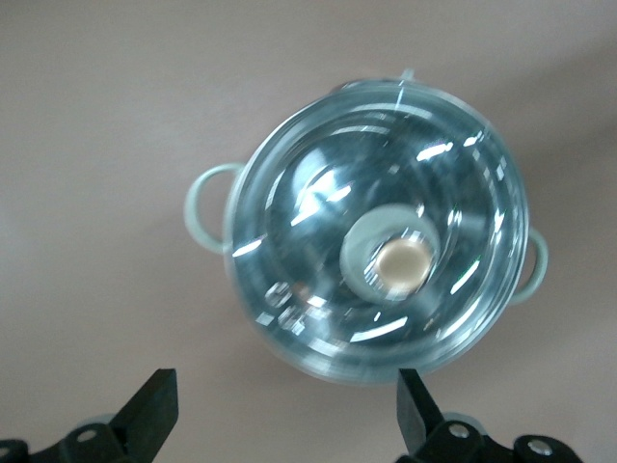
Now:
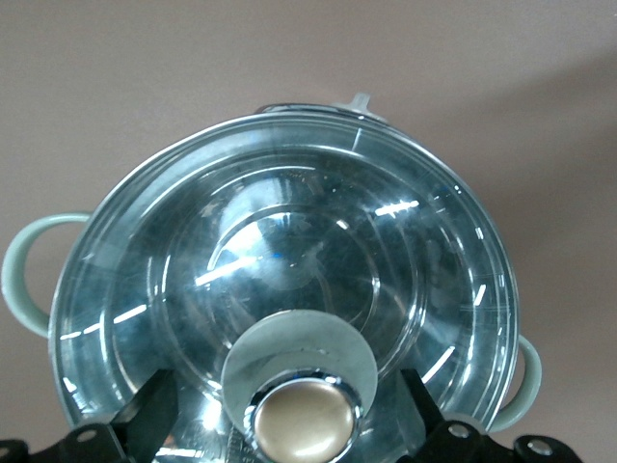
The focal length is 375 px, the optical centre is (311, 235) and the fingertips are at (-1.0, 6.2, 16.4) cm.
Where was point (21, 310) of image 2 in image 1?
[200, 236]
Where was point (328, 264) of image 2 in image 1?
[387, 196]
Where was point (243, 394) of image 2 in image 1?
[361, 257]
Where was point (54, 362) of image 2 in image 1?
[231, 271]
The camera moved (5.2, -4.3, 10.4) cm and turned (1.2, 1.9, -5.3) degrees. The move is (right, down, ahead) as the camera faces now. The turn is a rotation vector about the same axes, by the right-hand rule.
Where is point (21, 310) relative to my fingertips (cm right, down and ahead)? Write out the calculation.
Same point in image 1: (200, 236)
Lens distortion: small
Without the rotation = (200, 236) rotated by (-1.2, -1.9, 5.3) degrees = (186, 233)
Parallax in x = 186 - 21 = 165 px
Pixels from centre = 186 - 311 = -125 px
Depth = (focal length * move right - pixels from centre * move ahead) / parallax = (375 * 5.2 - (-125) * 10.4) / 165 = (1950 - (-1300)) / 165 = 3250 / 165 = 19.7 cm
Right of the camera ~ -15.4 cm
Down from the camera ~ 4.0 cm
Offset = (right, down, depth) - fingertips = (-15.4, 4.0, 19.7) - (-1.0, 6.2, 16.4) = (-14.4, -2.2, 3.3) cm
Would closing now pinch that exact spot? no
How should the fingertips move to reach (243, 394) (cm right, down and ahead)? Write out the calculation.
Same point in image 1: (361, 257)
Lens distortion: small
Without the rotation = (361, 257) rotated by (-1.2, -1.9, 5.3) degrees = (346, 269)
Parallax in y = 269 - 394 = -125 px
Pixels from centre = 269 - 235 = 34 px
Depth = (focal length * move down - pixels from centre * move ahead) / parallax = (375 * (-4.3) - 34 * 10.4) / (-125) = (-1612.5 - 353.6) / (-125) = -1966.1 / (-125) = 15.7 cm
Right of the camera = (x - centre x) * depth / focal length = (243 - 311) * 15.7 / 375 = -2.8 cm
Down from the camera = (y - centre y) * depth / focal length = (394 - 235) * 15.7 / 375 = 6.7 cm
Offset = (right, down, depth) - fingertips = (-2.8, 6.7, 15.7) - (-1.0, 6.2, 16.4) = (-1.8, 0.5, -0.7) cm
Would closing now pinch that exact spot? yes
